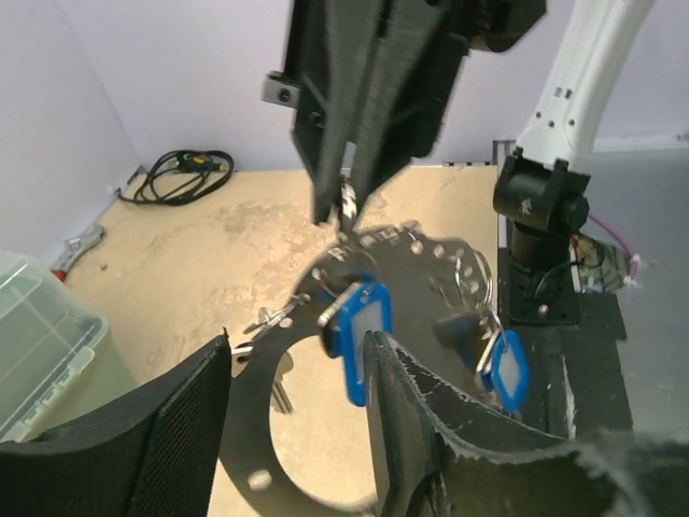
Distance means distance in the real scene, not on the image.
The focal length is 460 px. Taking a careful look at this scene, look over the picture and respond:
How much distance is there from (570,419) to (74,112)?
910mm

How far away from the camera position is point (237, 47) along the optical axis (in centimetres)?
78.1

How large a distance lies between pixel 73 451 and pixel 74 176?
36.19 inches

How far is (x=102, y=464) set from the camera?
5.9cm

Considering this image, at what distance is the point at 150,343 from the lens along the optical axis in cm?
58.9

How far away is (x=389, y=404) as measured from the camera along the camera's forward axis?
0.352 ft

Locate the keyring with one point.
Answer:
(380, 306)

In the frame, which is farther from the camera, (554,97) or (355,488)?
(554,97)

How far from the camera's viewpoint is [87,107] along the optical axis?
33.75 inches

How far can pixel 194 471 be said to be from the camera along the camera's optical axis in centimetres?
10.1

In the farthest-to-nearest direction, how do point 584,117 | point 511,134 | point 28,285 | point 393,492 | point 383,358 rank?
point 511,134
point 584,117
point 28,285
point 383,358
point 393,492

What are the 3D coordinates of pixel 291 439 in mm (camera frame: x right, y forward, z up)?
(-54, 458, -181)

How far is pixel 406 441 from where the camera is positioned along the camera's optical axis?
8.6 cm

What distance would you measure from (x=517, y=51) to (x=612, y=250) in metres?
0.33

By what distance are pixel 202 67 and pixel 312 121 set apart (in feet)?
2.41

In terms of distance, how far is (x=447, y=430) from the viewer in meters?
0.08

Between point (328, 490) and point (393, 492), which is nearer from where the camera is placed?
point (393, 492)

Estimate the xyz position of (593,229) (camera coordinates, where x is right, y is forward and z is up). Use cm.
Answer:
(31.9, 60.0, 3.6)
